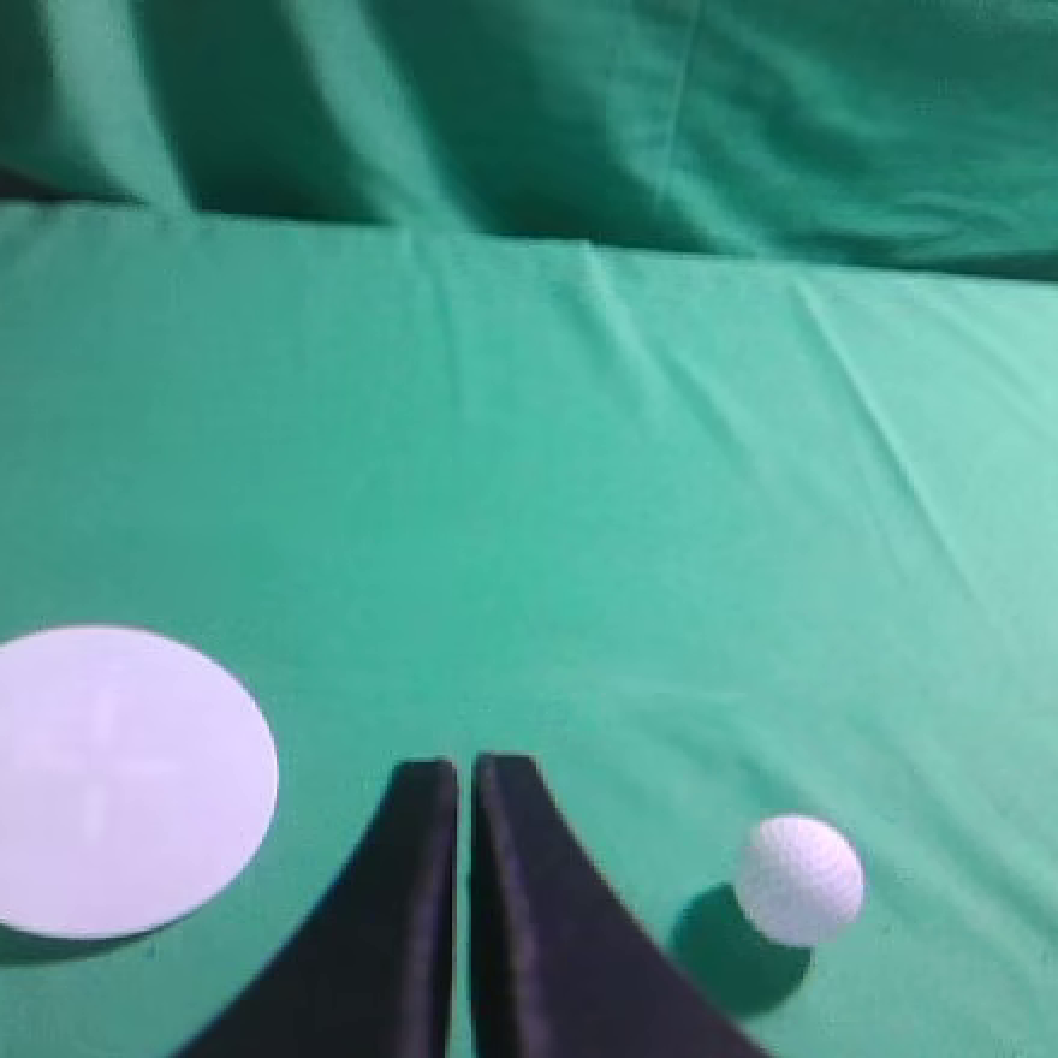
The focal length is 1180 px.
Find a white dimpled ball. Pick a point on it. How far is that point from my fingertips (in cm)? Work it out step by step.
Where the fingertips would meet: pixel (475, 848), depth ≈ 12.0 cm
White dimpled ball: pixel (801, 871), depth ≈ 36.5 cm
Ahead = object depth − fingertip depth = 36.5 − 12.0 = 24.5 cm
Right of the fingertips ≈ 10.5 cm
Down from the fingertips ≈ 7.1 cm
Total distance = √(ahead² + right² + down²) = √(24.5² + 10.5² + 7.1²) = 27.6 cm
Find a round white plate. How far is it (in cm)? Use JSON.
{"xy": [85, 787], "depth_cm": 38.8}
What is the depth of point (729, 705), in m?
0.464
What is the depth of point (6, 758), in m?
0.388
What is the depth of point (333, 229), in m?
0.713
